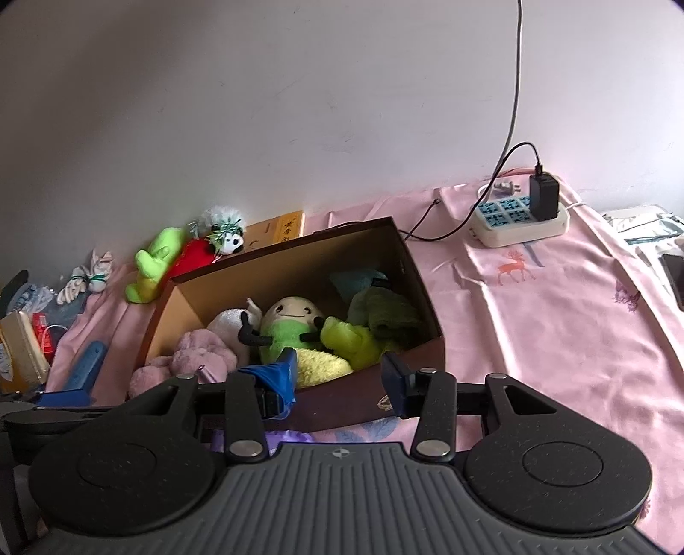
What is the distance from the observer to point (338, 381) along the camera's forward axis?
229 millimetres

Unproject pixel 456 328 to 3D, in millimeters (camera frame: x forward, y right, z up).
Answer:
(366, 139, -61)

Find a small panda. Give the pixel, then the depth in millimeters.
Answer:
(227, 235), 598 millimeters

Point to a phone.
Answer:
(676,273)

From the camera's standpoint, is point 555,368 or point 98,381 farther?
point 98,381

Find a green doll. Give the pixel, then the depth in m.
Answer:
[291,329], 0.320 m

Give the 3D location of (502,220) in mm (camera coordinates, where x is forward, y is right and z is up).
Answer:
(446, 250, 89)

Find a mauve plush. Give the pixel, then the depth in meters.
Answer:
[197, 359], 0.235 meters

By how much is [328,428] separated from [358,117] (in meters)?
0.515

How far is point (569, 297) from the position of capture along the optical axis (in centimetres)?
34.4

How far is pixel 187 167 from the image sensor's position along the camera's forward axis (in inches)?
22.86

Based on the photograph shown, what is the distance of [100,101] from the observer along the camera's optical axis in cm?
45.1

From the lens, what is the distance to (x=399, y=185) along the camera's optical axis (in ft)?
2.074

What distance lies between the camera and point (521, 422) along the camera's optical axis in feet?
0.198

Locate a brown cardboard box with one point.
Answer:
(423, 295)

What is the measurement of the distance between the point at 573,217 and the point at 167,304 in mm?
665

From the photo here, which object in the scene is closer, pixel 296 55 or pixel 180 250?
pixel 296 55

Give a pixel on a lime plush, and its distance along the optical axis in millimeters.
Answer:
[154,265], 552 millimeters

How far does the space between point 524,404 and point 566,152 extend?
76.1cm

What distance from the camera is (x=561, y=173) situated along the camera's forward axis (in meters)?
0.601

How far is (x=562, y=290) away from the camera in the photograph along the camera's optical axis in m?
0.355

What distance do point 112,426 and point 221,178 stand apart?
0.631 metres

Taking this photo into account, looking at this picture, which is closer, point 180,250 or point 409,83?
point 409,83
